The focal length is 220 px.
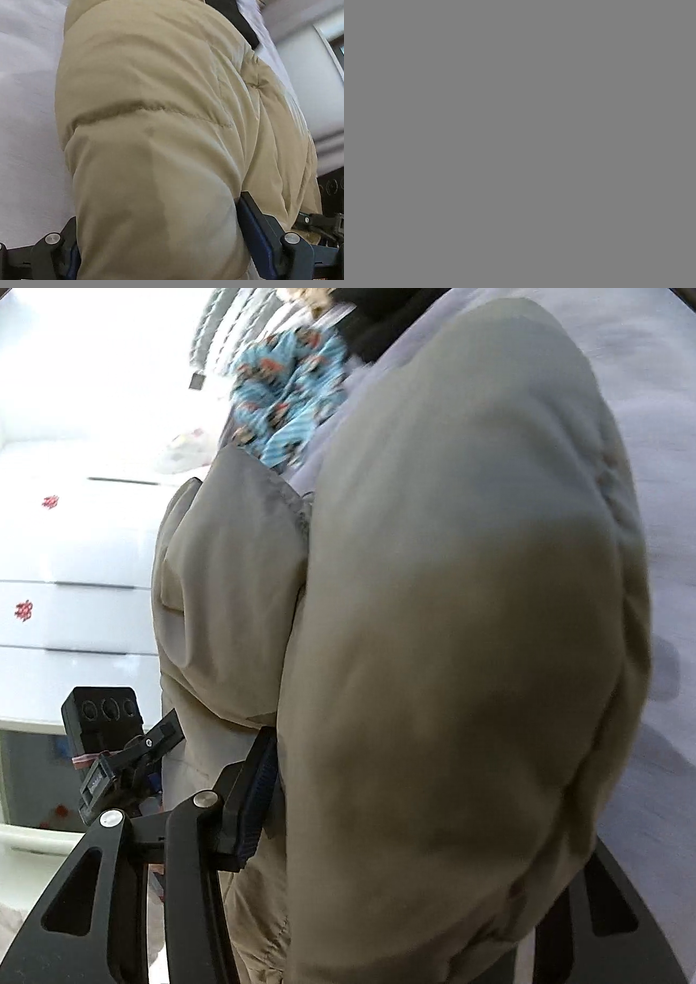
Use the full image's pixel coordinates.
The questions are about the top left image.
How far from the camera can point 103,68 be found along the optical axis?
93 millimetres

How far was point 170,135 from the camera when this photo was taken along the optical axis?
8.6 centimetres

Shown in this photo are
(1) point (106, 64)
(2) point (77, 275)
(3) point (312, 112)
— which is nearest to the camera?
(2) point (77, 275)

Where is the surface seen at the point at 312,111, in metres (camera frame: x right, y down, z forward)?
(0.989, -0.197, 1.275)

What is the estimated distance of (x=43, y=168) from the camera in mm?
181

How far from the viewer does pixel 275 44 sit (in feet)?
5.066

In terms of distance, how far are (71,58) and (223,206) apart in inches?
4.26

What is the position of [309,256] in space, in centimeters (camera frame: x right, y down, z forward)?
(5.3, 4.5, 6.2)

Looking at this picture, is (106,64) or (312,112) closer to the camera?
(106,64)

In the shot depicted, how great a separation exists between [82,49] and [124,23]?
1.05 inches

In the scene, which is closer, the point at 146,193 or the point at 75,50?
the point at 146,193

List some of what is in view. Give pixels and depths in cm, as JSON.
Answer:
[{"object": "puffy beige jacket", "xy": [170, 116], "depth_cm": 8.9}]

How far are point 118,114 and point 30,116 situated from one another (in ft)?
0.500

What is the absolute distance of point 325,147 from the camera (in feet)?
3.565

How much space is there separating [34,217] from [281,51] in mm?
1878

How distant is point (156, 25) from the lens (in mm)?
106

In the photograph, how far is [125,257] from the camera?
7.3 centimetres

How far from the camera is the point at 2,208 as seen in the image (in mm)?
143
